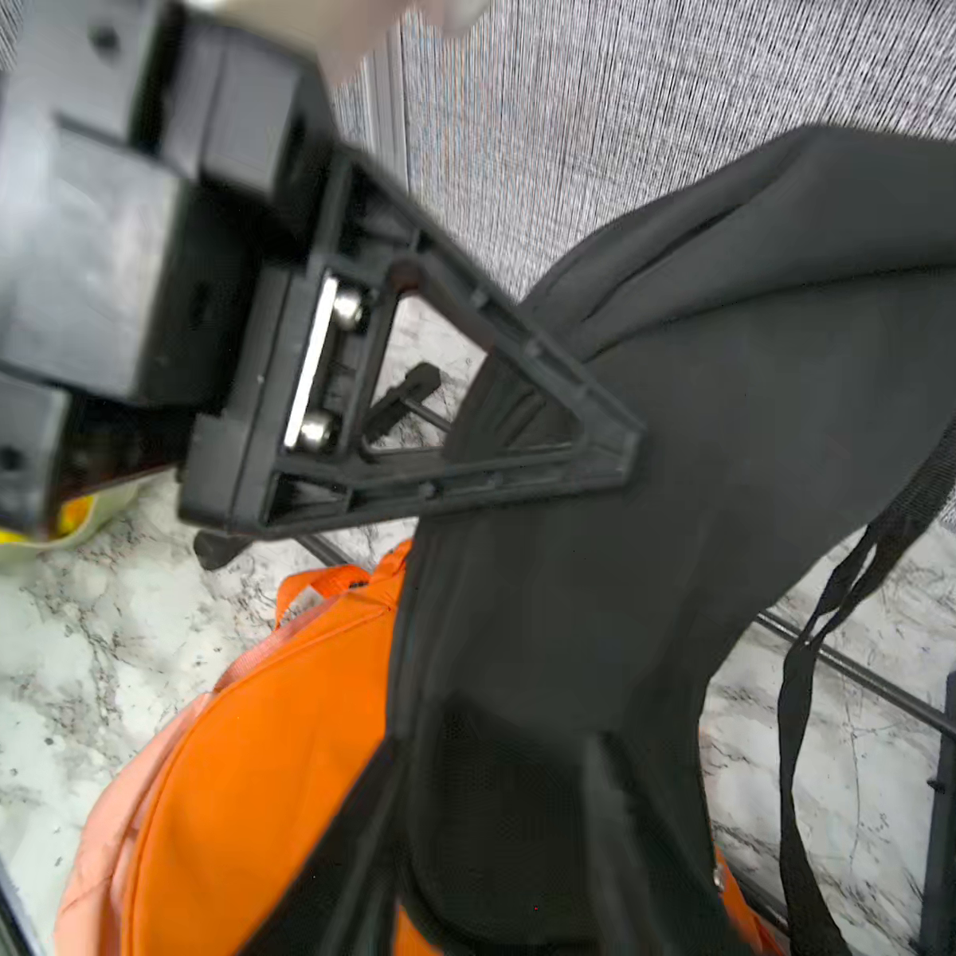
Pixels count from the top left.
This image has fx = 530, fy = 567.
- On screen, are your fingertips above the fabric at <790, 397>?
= no
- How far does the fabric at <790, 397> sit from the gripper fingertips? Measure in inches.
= 3.7
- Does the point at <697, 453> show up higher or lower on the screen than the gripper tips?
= higher
